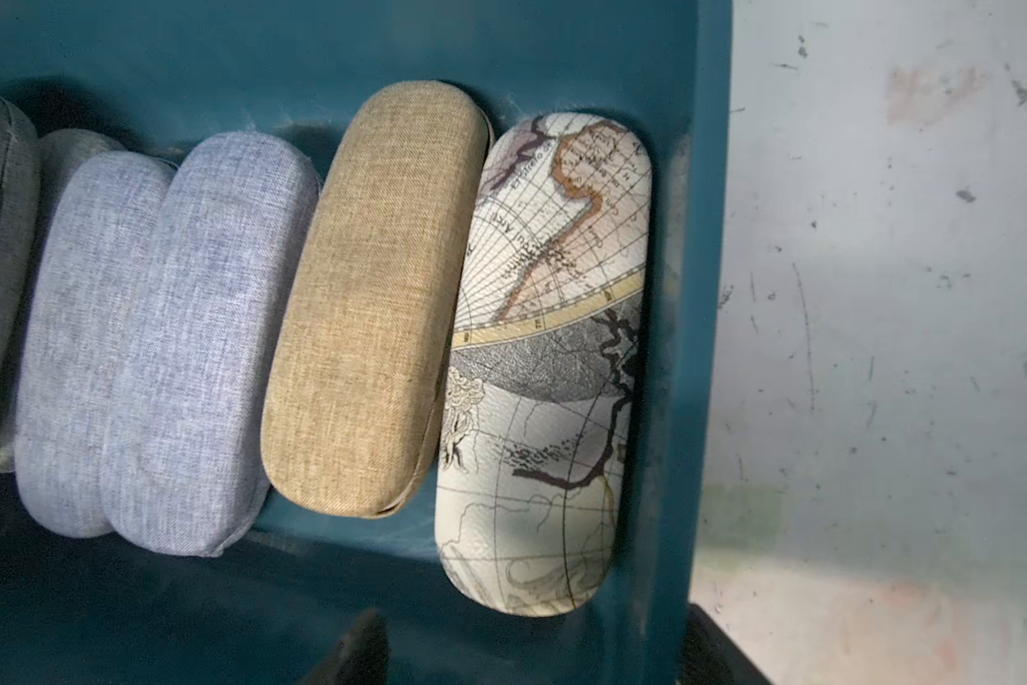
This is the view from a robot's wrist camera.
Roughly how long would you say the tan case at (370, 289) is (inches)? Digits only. 6.1
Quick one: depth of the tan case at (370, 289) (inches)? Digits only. 5.7
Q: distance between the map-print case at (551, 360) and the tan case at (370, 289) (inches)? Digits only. 2.6
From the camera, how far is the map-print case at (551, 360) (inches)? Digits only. 5.2
